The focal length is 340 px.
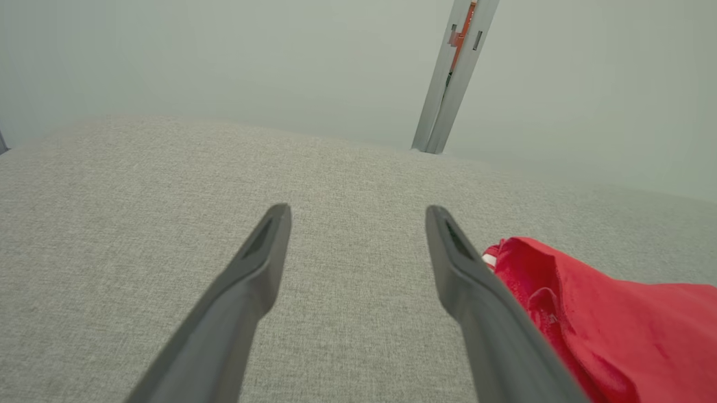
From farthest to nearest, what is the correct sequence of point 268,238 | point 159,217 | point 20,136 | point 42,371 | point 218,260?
point 20,136 > point 159,217 > point 218,260 > point 42,371 > point 268,238

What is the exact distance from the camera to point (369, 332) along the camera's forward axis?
8.00 inches

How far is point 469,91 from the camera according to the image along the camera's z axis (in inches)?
27.28

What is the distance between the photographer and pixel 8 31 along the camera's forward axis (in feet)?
1.961

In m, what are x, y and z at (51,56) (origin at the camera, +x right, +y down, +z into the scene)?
(-0.623, -0.295, 0.629)

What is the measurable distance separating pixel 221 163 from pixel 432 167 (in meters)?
0.240

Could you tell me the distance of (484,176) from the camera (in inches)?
16.16

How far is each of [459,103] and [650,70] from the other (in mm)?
388

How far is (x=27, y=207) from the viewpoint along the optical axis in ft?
0.777

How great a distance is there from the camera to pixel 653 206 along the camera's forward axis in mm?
444

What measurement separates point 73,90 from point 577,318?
3.038ft

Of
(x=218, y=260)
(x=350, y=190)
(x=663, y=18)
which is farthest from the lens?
(x=663, y=18)

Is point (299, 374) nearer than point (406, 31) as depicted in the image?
Yes

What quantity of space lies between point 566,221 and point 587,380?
0.716ft

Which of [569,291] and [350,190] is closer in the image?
[569,291]

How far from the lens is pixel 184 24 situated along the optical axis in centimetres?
60.7

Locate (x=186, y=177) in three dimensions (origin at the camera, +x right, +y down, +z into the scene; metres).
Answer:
(-0.155, -0.022, 0.294)

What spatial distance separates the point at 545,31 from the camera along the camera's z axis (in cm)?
62.8

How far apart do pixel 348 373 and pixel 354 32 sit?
0.604 m

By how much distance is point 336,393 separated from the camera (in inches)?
6.82

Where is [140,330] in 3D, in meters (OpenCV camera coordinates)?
(-0.121, 0.072, 0.179)

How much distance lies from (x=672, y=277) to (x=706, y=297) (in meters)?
0.070

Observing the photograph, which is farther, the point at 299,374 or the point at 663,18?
the point at 663,18
